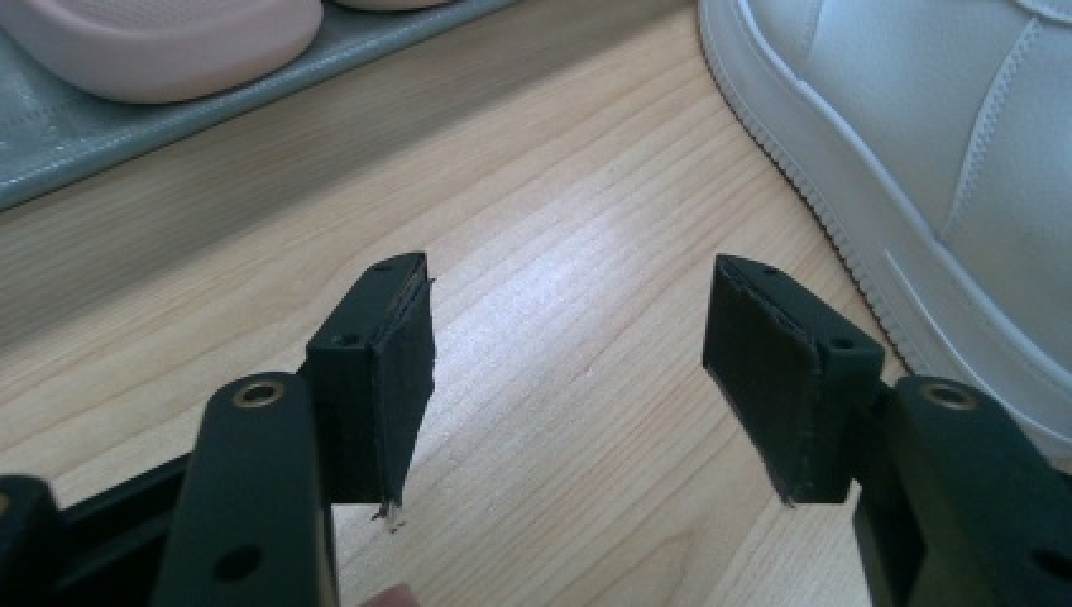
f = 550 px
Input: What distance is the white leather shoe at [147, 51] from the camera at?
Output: 158 millimeters.
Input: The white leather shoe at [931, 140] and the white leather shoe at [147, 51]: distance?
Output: 241 millimeters.
